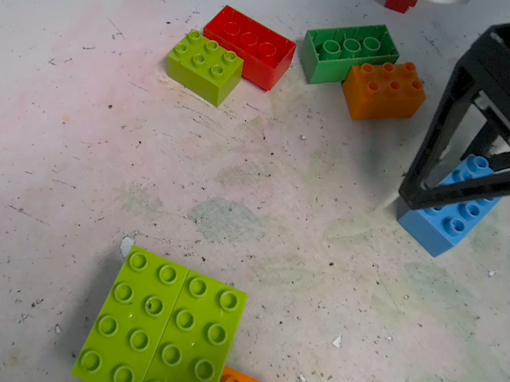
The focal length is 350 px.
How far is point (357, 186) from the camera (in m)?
0.242
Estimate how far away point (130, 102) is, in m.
0.262
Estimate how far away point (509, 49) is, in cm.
14.5
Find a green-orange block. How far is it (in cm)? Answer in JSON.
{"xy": [112, 364], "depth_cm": 16.0}
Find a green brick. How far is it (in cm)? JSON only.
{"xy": [357, 44], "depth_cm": 26.3}
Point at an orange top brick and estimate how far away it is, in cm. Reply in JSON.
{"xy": [385, 91], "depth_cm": 24.8}
